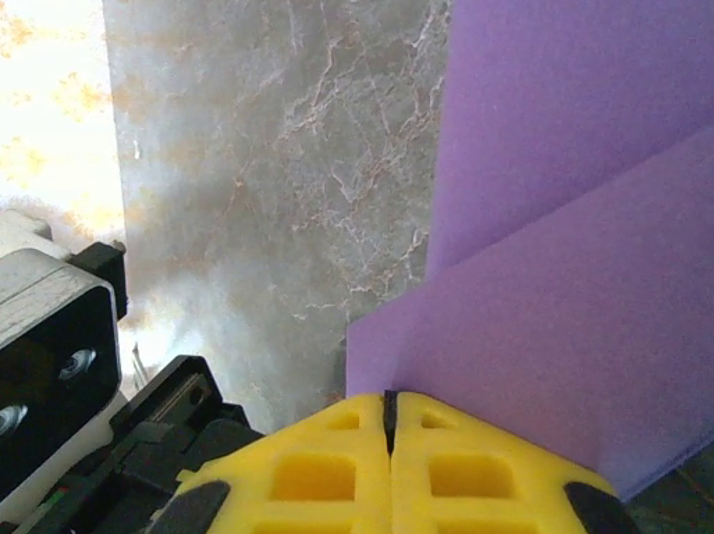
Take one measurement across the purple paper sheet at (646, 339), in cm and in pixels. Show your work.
Actual size ≈ 3.0 cm
Opposite edges: (571, 204), (705, 443)
Apparent size = √((705 - 571)² + (443 - 204)²) = 274 px
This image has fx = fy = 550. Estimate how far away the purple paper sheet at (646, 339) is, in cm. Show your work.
Depth = focal length × actual size / apparent size = 550 × 3.0 / 274 = 6.0 cm
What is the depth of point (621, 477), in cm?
6.5
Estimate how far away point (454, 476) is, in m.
0.072
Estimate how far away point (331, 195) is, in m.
0.154
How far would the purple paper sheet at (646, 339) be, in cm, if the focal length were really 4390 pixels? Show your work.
Depth = focal length × actual size / apparent size = 4390 × 3.0 / 274 = 48.1 cm
